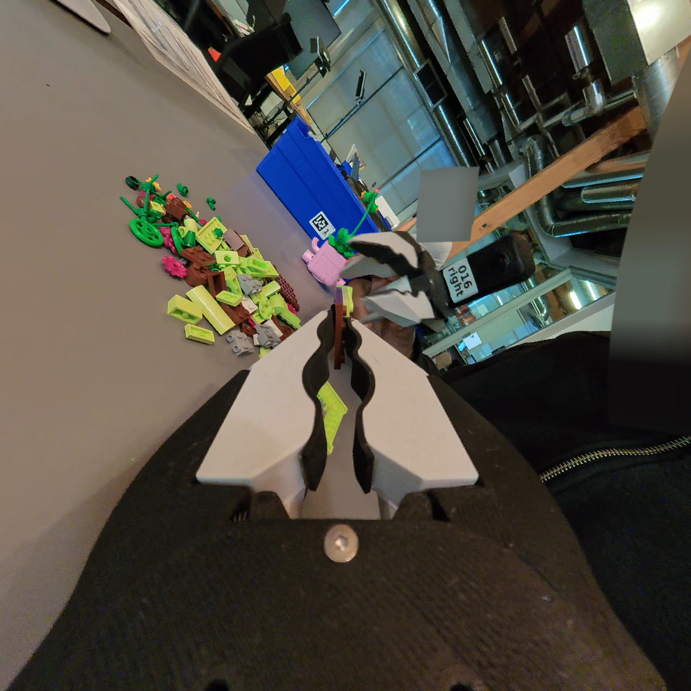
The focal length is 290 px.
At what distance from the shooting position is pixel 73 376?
0.352 ft

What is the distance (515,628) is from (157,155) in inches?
13.23

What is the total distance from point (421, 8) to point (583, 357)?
595.5 cm

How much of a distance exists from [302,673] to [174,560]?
26 millimetres

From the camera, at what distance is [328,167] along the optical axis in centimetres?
46.2

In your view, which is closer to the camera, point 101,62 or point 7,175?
point 7,175

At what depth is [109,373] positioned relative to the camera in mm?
118

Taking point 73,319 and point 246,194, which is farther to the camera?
point 246,194

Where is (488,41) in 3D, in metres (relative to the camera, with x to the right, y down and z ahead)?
(1.737, -3.685, 3.511)

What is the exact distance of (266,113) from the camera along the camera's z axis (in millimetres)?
4171

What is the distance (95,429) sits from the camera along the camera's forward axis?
10.4cm

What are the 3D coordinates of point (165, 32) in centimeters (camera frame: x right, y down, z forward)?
(-28.6, -49.6, 45.9)

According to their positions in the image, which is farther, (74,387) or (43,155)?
(43,155)

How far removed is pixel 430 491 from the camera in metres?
0.063

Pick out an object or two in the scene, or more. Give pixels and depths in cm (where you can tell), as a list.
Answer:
- brown plate [339,338]
- worktop [75,299]: 12.3 cm

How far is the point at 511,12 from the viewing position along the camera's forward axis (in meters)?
3.222

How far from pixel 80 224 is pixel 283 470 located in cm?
16.8

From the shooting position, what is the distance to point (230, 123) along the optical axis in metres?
0.506
